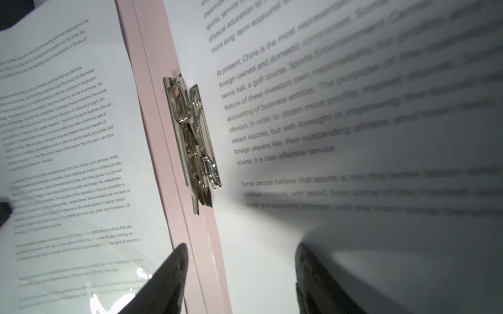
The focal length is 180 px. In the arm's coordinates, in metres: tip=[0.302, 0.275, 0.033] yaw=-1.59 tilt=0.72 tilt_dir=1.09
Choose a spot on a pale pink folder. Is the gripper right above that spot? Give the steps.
Pale pink folder: pixel (142, 14)
Going straight down, the gripper lands at: (263, 232)
Offset right in the image ≈ -0.103 m
Offset up in the image ≈ 0.143 m
Image right, in the arm's axes = (cos(yaw), sin(yaw)) = (cos(-1.59), sin(-1.59)) = (-0.019, -1.000)
Image up, in the arm's axes = (-sin(yaw), cos(yaw)) = (1.000, -0.019)
Move = offset right * image right + offset up * image up = -0.103 * (-0.019, -1.000) + 0.143 * (1.000, -0.019) = (0.145, 0.100) m
Goal = tip + move = (0.302, 0.275) + (0.145, 0.100) = (0.447, 0.375) m
Length of the move = sqrt(0.145^2 + 0.100^2) = 0.176 m
Lined up (within 0.02 m)? 0.176 >= 0.02, so no
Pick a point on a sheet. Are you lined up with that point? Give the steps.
Sheet: pixel (84, 234)
Going straight down, the gripper lands at: (263, 232)
Offset right in the image ≈ -0.169 m
Offset up in the image ≈ -0.039 m
Image right, in the arm's axes = (cos(yaw), sin(yaw)) = (cos(-1.59), sin(-1.59)) = (-0.019, -1.000)
Image up, in the arm's axes = (-sin(yaw), cos(yaw)) = (1.000, -0.019)
Move = offset right * image right + offset up * image up = -0.169 * (-0.019, -1.000) + (-0.039) * (1.000, -0.019) = (-0.036, 0.170) m
Goal = tip + move = (0.302, 0.275) + (-0.036, 0.170) = (0.266, 0.445) m
Length of the move = sqrt((-0.036)^2 + 0.170^2) = 0.174 m
Lined up (within 0.02 m)? 0.174 >= 0.02, so no
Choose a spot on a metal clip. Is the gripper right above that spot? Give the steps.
Metal clip: pixel (186, 105)
Going straight down, the gripper lands at: (263, 232)
Offset right in the image ≈ -0.062 m
Offset up in the image ≈ 0.076 m
Image right, in the arm's axes = (cos(yaw), sin(yaw)) = (cos(-1.59), sin(-1.59)) = (-0.019, -1.000)
Image up, in the arm's axes = (-sin(yaw), cos(yaw)) = (1.000, -0.019)
Move = offset right * image right + offset up * image up = -0.062 * (-0.019, -1.000) + 0.076 * (1.000, -0.019) = (0.077, 0.061) m
Goal = tip + move = (0.302, 0.275) + (0.077, 0.061) = (0.379, 0.336) m
Length of the move = sqrt(0.077^2 + 0.061^2) = 0.098 m
Lined up (within 0.02 m)? 0.098 >= 0.02, so no
